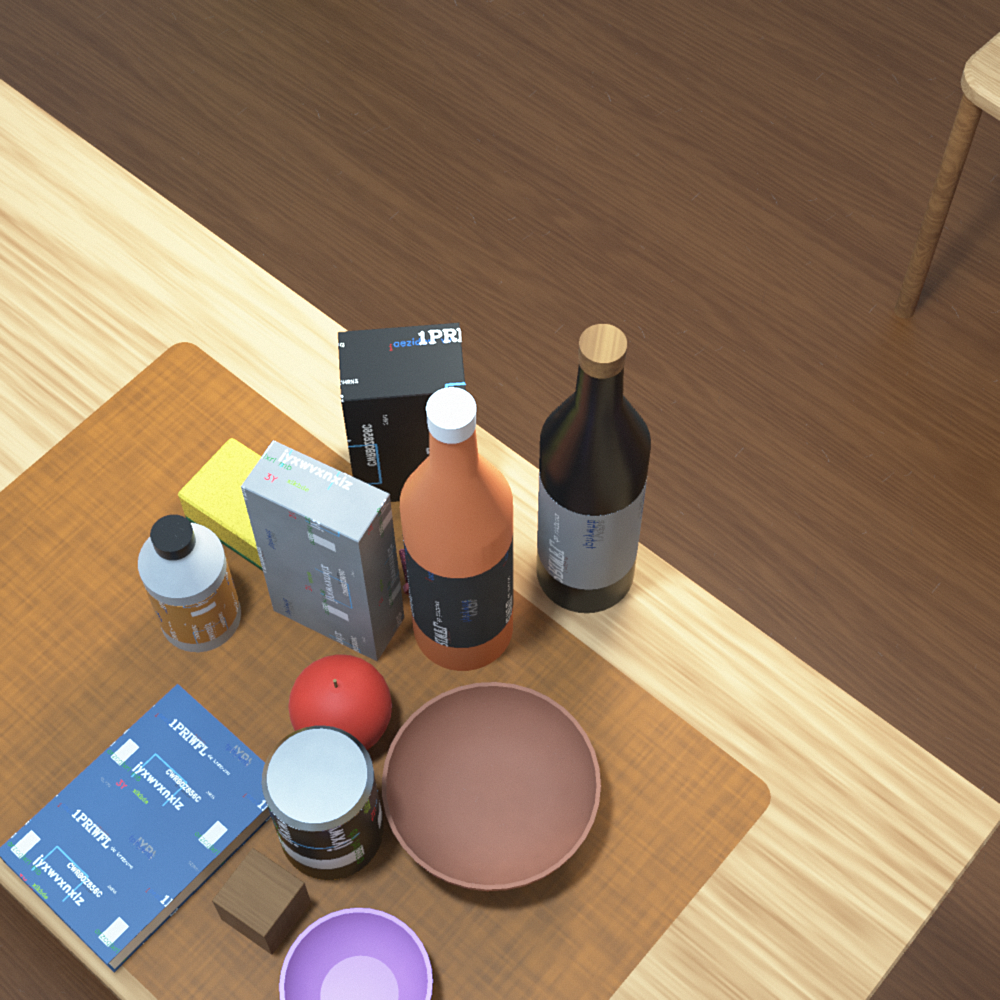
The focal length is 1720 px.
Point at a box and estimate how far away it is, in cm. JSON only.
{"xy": [394, 396], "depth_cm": 123.7}
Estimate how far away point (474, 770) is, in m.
1.247
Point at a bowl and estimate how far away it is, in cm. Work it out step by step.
Position in the image: (491, 786)
Edge pixels: (416, 861), (566, 710)
Size in pixels = √((566 − 416)² + (861 − 710)²) = 213 px
Physical size ≈ 15.0 cm
Depth = focal length × physical size / size in pixels = 1720 × 15.0 / 213 = 121.1 cm
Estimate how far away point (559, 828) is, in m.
1.217
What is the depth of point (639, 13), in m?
2.708
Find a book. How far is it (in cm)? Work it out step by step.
Position in the image: (142, 827)
Edge pixels: (55, 912), (234, 735)
Size in pixels = √((234 − 55)² + (912 − 735)²) = 252 px
Physical size ≈ 17.1 cm
Depth = focal length × physical size / size in pixels = 1720 × 17.1 / 252 = 116.7 cm
